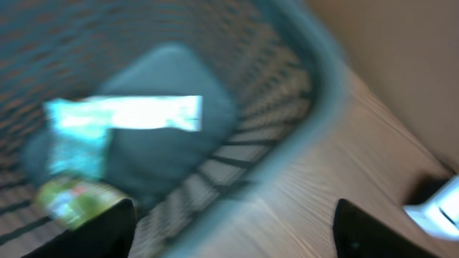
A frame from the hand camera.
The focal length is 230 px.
Input: Tell me the sideways offset of the green packet at [77, 199] relative to the end effector.
Output: Left: 231 mm
Input: How much approach distance remains between the fingertips and the green packet at [77, 199]?
Output: About 195 mm
